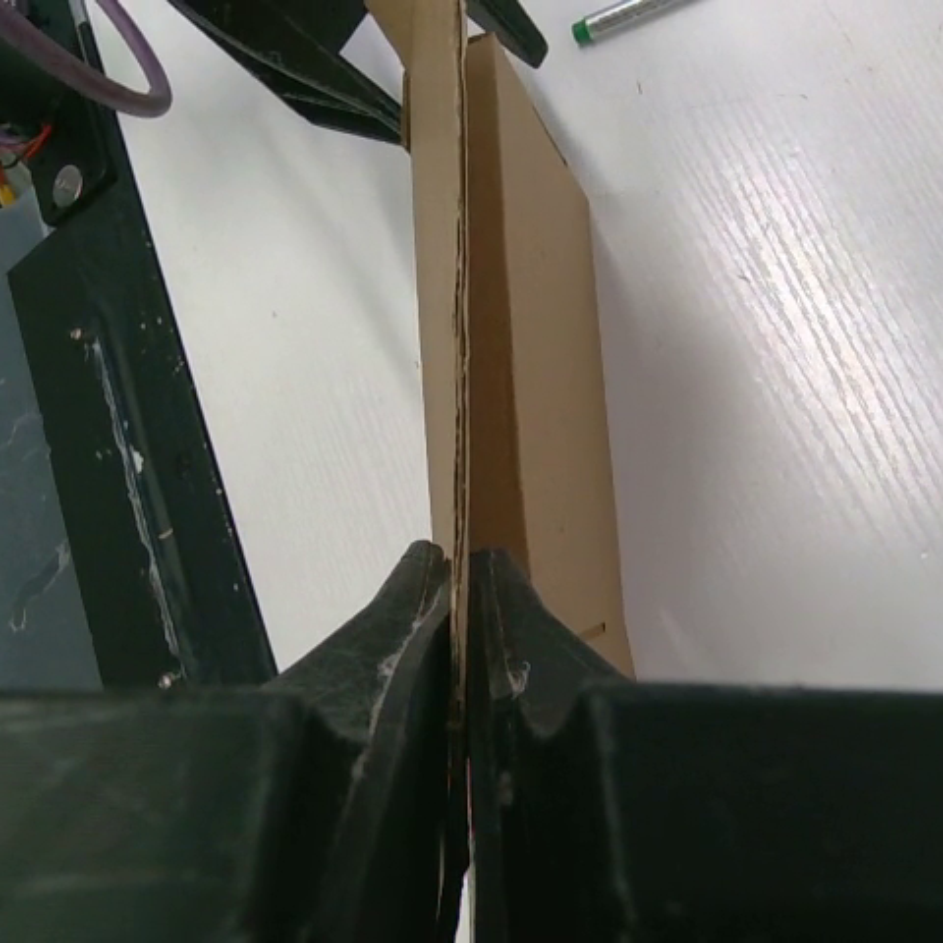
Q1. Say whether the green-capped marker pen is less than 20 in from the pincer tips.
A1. Yep.

